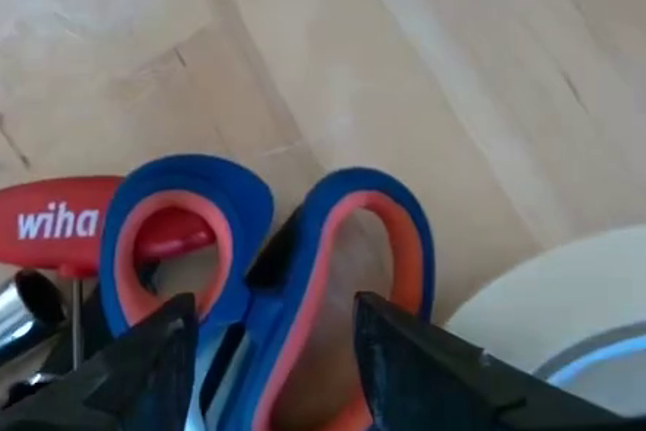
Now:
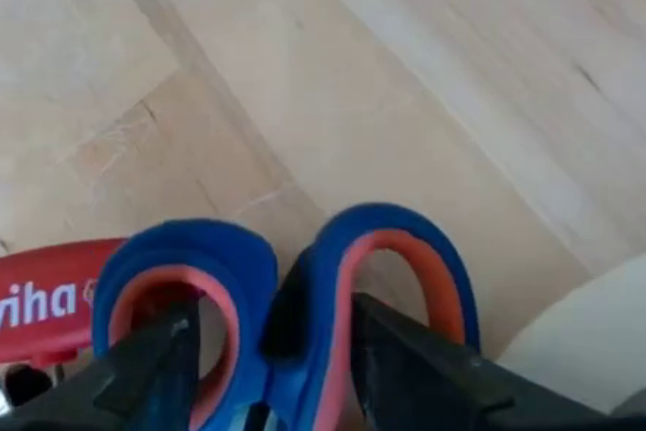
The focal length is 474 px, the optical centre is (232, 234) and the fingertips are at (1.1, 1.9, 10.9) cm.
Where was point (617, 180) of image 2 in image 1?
[578, 175]
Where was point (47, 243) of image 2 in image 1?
[75, 169]
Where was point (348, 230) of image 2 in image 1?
[340, 187]
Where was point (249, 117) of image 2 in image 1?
[271, 77]
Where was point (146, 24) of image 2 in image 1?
out of view
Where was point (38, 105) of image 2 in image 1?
[75, 38]
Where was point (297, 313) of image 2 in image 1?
[283, 252]
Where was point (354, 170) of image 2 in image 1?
[356, 137]
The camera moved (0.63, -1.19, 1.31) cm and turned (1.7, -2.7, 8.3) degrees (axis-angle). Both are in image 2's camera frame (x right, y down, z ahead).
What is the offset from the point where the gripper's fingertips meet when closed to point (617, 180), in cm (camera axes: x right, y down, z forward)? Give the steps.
Match in image 1: (578, 175)
Lens distortion: small
Without the rotation = (578, 175) rotated by (-1.7, 2.7, -8.3) degrees = (600, 135)
Shift in y = 135 - 180 = -45 px
Pixels from centre = 135 - 234 = -99 px
Depth = (focal length · move down - pixels from centre · move ahead) / shift = (474 · (-1.19) - (-99) · 1.31) / (-45) = (-564.06 - (-129.69)) / (-45) = -434.37 / (-45) = 9.7 cm
Right of the camera = (x - centre x) · depth / focal length = (617 - 232) · 9.7 / 474 = 7.9 cm
Down from the camera = (y - centre y) · depth / focal length = (180 - 234) · 9.7 / 474 = -1.1 cm
From the fingertips = (right, down, depth) - fingertips = (7.9, -1.1, 9.7) - (1.1, 1.9, 10.9) = (6.8, -3.0, -1.2) cm
If I closed now, would that point be between the fingertips? no
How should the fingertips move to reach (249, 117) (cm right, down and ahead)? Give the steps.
Match in image 1: (271, 77)
Lens distortion: small
Without the rotation = (271, 77) rotated by (-1.7, 2.7, -8.3) degrees = (271, 86)
Shift in y = 86 - 117 = -31 px
Pixels from centre = 86 - 234 = -148 px
Depth = (focal length · move down - pixels from centre · move ahead) / shift = (474 · (-1.19) - (-148) · 1.31) / (-31) = (-564.06 - (-193.88)) / (-31) = -370.18 / (-31) = 11.9 cm
Right of the camera = (x - centre x) · depth / focal length = (249 - 232) · 11.9 / 474 = 0.4 cm
Down from the camera = (y - centre y) · depth / focal length = (117 - 234) · 11.9 / 474 = -2.9 cm
From the fingertips = (right, down, depth) - fingertips = (0.4, -2.9, 11.9) - (1.1, 1.9, 10.9) = (-0.7, -4.8, 1.0) cm
If I closed now, would that point be between the fingertips? no
